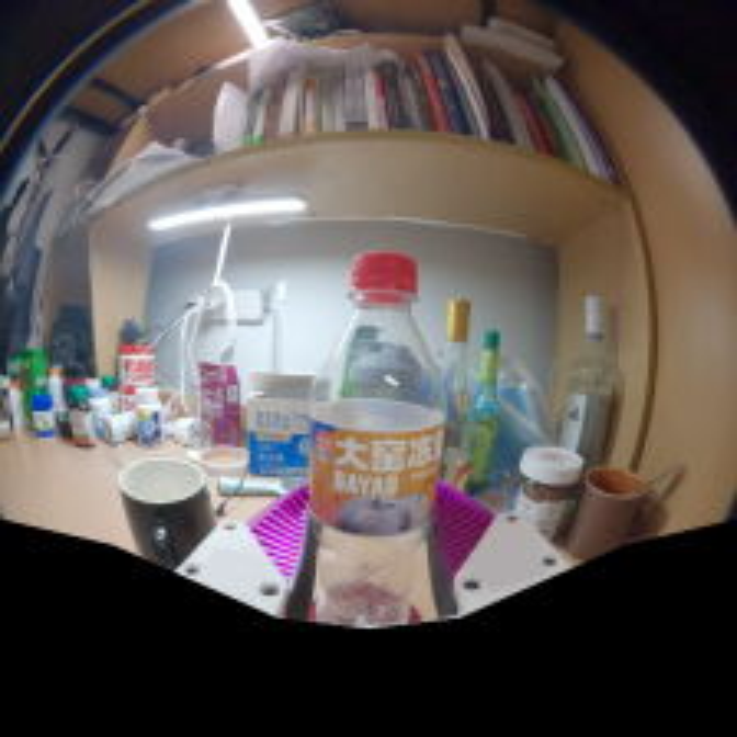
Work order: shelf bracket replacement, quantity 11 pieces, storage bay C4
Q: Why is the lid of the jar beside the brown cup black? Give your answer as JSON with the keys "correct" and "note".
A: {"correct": false, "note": "The lid of that jar is white, not black."}
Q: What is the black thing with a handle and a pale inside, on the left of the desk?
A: A mug
Q: Check which of the dark mug at (166, 508) and the surface at (202, 370) is farther from the camera.
A: The surface at (202, 370).
Q: Which one's nearer, the jar at (551, 485) or the surface at (212, 468)?
A: The jar at (551, 485).
Q: How far is the surface at (514, 337) from the dark mug at (166, 508)?
A: 695 mm.
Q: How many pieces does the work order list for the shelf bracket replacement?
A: 11 pieces
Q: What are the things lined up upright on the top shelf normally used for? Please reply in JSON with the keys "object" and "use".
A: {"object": "books", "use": "reading"}
